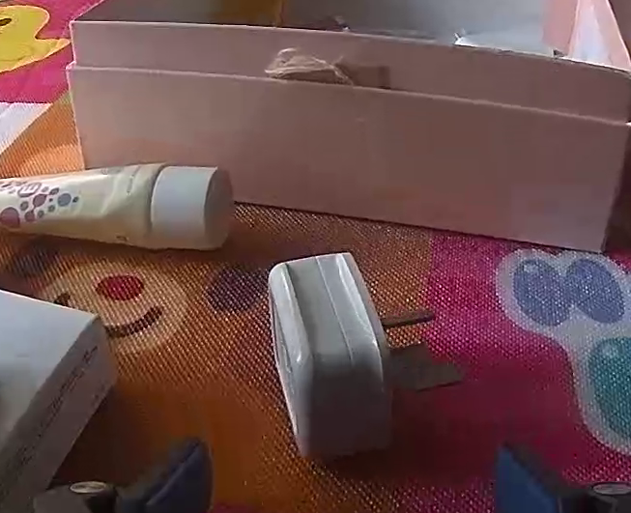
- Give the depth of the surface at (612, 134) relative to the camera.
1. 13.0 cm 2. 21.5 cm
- 2
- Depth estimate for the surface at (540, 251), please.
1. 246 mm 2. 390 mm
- 1
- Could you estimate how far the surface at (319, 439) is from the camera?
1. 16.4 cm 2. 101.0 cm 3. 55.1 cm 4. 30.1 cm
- 1
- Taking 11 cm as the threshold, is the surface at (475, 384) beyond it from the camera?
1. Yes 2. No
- 1
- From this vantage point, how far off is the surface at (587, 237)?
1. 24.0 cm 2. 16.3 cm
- 1
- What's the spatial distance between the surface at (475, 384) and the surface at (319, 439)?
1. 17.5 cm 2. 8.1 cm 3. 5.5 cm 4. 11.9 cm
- 3
